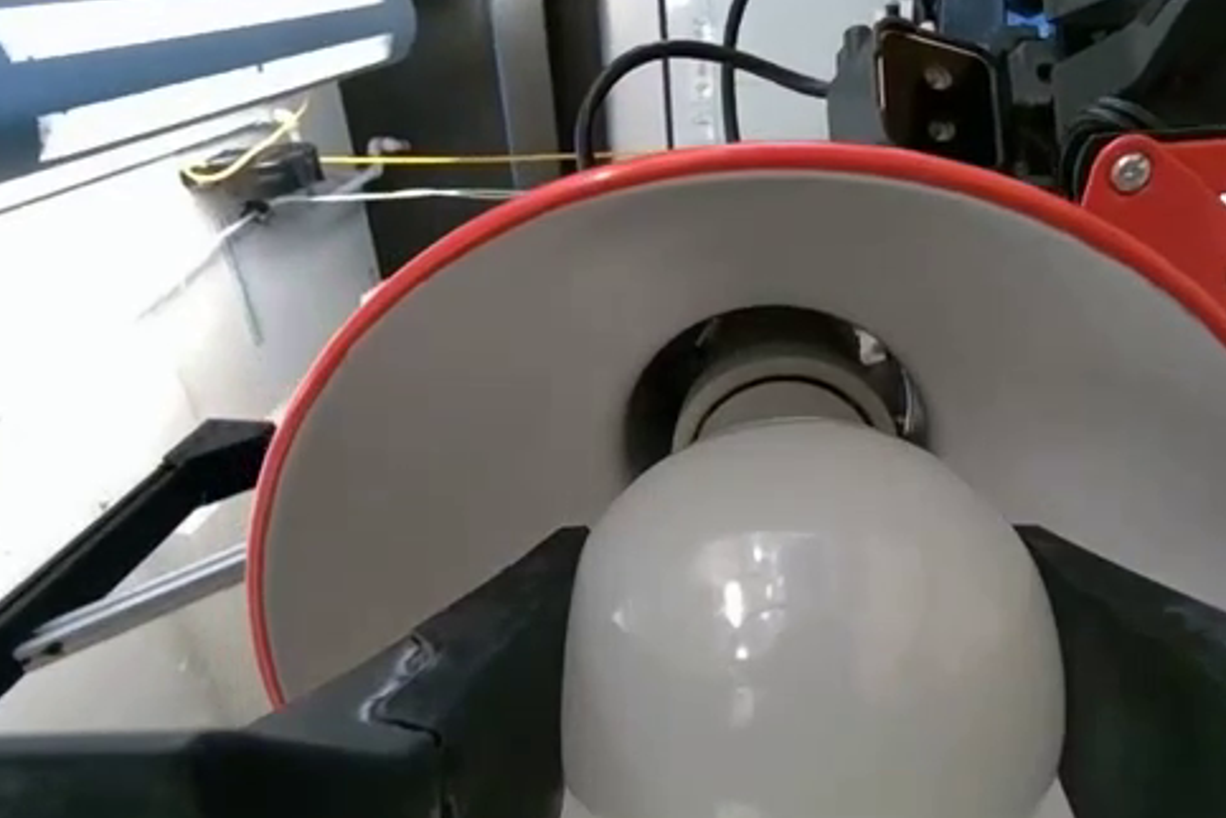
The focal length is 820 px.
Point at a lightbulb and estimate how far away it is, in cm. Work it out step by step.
Position in the image: (790, 628)
Edges: (567, 646), (1057, 646)
Size in pixels = 1057 - 567 = 490 px
True size: about 5.2 cm
Distance = focal length * true size / size in pixels = 820 * 5.2 / 490 = 8.7 cm
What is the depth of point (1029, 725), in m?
0.084
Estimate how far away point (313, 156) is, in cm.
258.3
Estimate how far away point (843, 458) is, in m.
0.096
